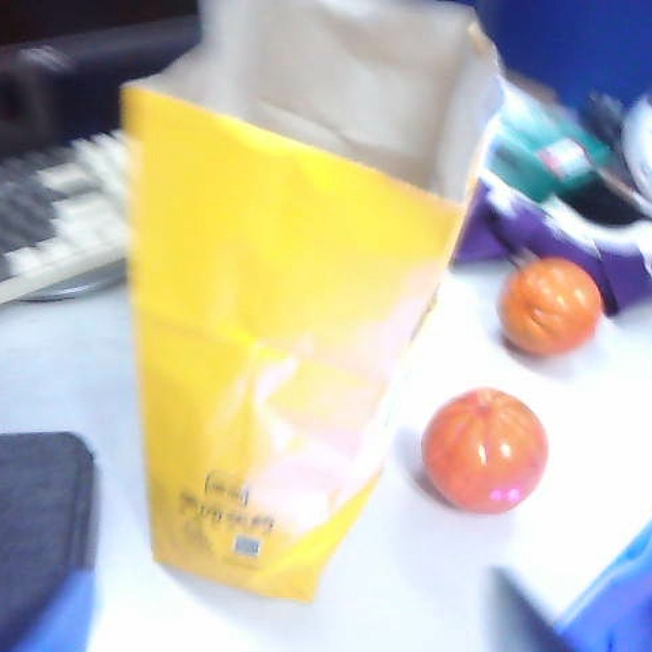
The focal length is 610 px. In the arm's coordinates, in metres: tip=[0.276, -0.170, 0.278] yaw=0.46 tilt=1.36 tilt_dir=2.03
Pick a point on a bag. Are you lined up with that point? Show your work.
Bag: pixel (300, 146)
Going straight down, the gripper lands: below the picture
Offset right in the picture ~ -0.005 m
Offset up in the picture ~ 0.107 m
Picture right, in the arm's axes = (cos(yaw), sin(yaw)) = (cos(0.46), sin(0.46)) = (0.896, 0.444)
Picture up, in the arm's axes = (-sin(yaw), cos(yaw)) = (-0.444, 0.896)
Move = offset right * picture right + offset up * picture up = -0.005 * (0.896, 0.444) + 0.107 * (-0.444, 0.896) = (-0.052, 0.094) m
Target = tip + move = (0.276, -0.170) + (-0.052, 0.094) = (0.224, -0.076) m
Length of the move = sqrt((-0.052)**2 + 0.094**2) = 0.107 m
Lined up (within 0.02 m)? 0.107 >= 0.02, so no
